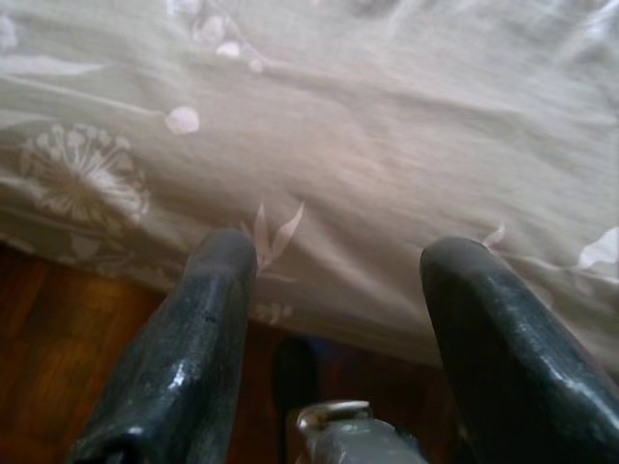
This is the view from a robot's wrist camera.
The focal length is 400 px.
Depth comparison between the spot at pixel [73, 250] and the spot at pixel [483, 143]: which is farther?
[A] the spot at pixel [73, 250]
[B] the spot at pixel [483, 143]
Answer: [A] the spot at pixel [73, 250]
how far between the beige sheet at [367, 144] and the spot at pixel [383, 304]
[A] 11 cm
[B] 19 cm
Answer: [A] 11 cm
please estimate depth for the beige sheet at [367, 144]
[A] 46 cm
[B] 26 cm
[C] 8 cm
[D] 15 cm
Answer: [B] 26 cm
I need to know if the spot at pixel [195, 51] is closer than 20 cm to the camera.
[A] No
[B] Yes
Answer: [A] No
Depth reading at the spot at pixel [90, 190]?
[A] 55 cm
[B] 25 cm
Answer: [B] 25 cm
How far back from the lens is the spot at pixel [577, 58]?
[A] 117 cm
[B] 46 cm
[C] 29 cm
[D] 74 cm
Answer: [C] 29 cm
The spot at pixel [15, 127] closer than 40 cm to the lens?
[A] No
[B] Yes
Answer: [B] Yes
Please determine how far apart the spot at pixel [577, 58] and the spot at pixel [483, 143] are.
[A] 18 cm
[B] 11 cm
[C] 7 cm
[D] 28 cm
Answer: [B] 11 cm
